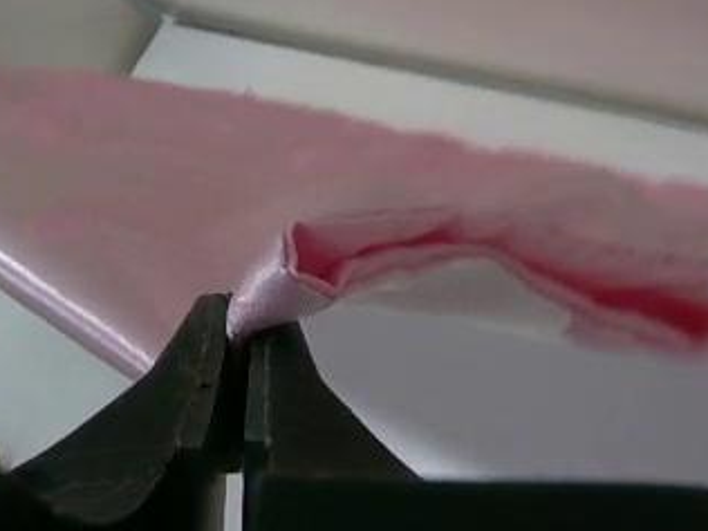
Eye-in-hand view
distance pixel <175, 12> and pixel <632, 397>
Report lengths in mm. Format: JSON

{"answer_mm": 628}

am i right that pixel <272, 72> is further from camera than pixel <137, 406>
Format: JSON

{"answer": true}

Compute the norm of the vector from pixel <247, 28> to pixel <272, 72>. Report lengths in mm. Format: JSON

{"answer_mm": 64}

Quick one: depth of pixel <247, 28> (mm)? Format: JSON

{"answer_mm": 815}

Tell me the distance from the viewpoint to pixel <621, 106>. Report lengths in mm. Format: JSON

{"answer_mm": 569}

